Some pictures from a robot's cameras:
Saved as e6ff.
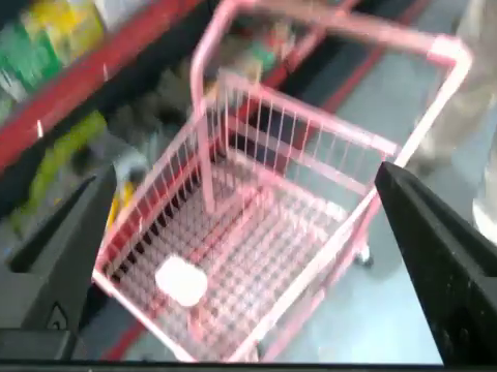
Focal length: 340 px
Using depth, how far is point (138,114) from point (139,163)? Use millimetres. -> 206
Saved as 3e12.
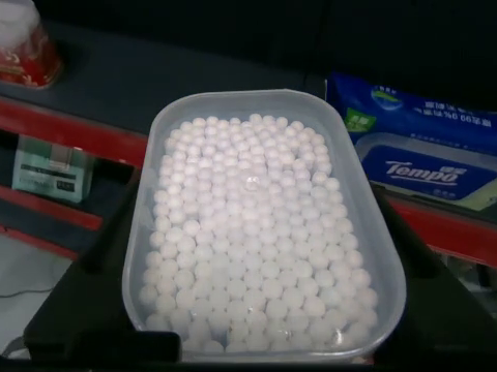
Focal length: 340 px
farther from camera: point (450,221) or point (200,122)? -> point (450,221)
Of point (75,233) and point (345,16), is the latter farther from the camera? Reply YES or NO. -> NO
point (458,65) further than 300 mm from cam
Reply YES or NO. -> YES
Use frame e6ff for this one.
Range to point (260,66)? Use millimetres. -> 1046
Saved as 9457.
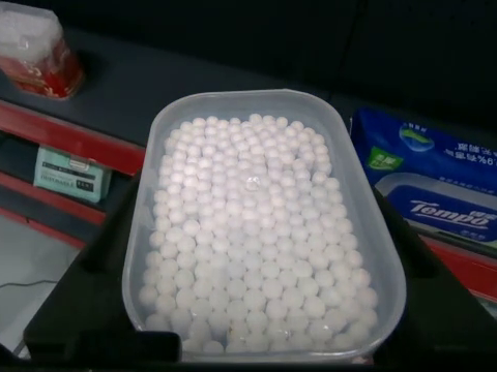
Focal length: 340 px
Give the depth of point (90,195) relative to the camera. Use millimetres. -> 775
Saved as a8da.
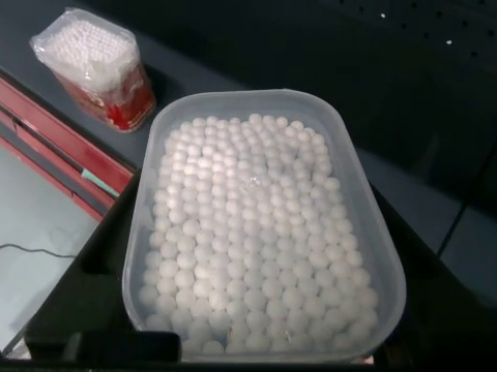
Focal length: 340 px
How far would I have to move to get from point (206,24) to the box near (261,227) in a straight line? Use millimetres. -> 377
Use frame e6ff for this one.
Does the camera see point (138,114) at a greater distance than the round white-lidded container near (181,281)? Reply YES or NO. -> YES
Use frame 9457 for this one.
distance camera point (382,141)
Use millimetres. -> 233
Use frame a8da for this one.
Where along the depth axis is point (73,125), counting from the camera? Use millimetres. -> 349
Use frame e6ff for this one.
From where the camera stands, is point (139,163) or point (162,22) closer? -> point (162,22)
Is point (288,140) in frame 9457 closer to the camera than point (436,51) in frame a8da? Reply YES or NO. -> YES
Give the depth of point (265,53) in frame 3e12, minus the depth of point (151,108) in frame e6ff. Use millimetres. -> -556
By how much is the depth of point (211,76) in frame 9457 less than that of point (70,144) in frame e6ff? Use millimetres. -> 457
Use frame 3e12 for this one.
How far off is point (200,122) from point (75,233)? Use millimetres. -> 1174
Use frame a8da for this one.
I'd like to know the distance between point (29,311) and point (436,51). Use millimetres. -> 1328
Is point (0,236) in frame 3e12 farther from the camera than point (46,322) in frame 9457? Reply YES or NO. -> YES
